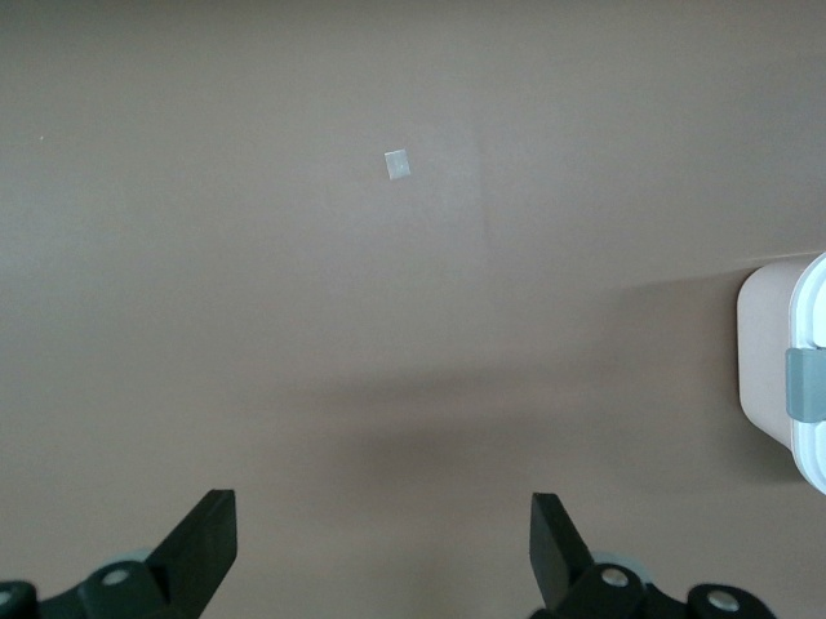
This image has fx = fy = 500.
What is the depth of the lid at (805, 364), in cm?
44.9
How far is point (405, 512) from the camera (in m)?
0.619
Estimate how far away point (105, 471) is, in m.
0.633
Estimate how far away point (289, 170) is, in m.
0.573
